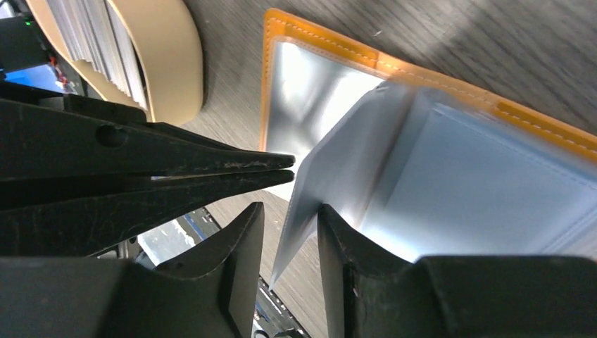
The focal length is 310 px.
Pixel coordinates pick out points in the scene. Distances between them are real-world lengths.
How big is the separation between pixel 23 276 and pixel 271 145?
14.7 centimetres

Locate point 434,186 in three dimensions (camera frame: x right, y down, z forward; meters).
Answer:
(0.054, 0.006, 0.118)

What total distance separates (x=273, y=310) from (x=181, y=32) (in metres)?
0.295

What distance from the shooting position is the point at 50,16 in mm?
248

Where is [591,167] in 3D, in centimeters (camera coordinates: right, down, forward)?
(8.7, -0.1, 8.9)

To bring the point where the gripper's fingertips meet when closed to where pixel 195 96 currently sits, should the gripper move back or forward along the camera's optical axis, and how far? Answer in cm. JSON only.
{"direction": "forward", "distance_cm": 5.5}

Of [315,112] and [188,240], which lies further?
[188,240]

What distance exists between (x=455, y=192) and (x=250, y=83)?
12.3 centimetres

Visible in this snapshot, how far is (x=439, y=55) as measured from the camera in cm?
10.3

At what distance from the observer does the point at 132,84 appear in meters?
0.216

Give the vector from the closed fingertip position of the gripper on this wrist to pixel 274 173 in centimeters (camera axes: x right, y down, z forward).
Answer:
(-0.7, -1.8, -0.6)

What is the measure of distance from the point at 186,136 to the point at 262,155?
0.153 feet

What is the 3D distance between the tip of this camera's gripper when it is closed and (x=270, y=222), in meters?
0.102

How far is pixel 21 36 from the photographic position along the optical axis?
0.391 m

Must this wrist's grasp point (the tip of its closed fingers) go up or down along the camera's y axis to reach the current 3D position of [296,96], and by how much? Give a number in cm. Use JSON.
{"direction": "up", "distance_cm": 5.4}

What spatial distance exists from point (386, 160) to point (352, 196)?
2.7 cm

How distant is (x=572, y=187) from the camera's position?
0.089 metres

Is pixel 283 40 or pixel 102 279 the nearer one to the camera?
pixel 102 279

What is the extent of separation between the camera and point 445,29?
0.098 metres

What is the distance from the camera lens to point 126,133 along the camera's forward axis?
4.05 inches

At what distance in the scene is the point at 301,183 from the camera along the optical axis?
110mm

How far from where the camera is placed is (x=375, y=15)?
0.111 metres

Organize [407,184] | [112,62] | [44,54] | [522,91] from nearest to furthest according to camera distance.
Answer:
[522,91]
[407,184]
[112,62]
[44,54]

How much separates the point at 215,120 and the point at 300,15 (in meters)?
0.118

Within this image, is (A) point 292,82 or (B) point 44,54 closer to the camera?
(A) point 292,82

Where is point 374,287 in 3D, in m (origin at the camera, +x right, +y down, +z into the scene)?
(0.012, 0.017, 0.045)

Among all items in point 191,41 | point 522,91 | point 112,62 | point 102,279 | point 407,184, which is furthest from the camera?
point 112,62
